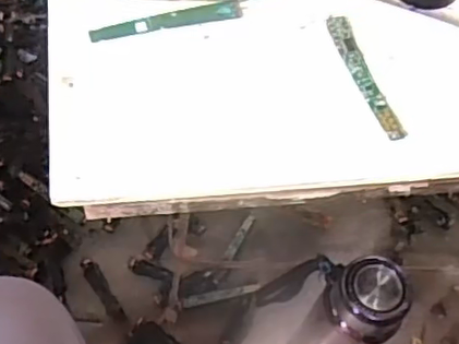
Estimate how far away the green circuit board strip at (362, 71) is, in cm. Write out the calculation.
Endpoints: (332, 15), (397, 140)
Real size ≈ 8.9 cm
Apparent size = √((397 - 332)² + (140 - 15)²) = 141 px
Focal length ≈ 670 px
Depth = focal length × real size / apparent size = 670 × 8.9 / 141 = 42.3 cm
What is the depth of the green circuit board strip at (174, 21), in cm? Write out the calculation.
Endpoints: (89, 34), (241, 8)
Real size ≈ 10.1 cm
Apparent size = √((241 - 89)² + (34 - 8)²) = 154 px
Depth = focal length × real size / apparent size = 670 × 10.1 / 154 = 43.9 cm
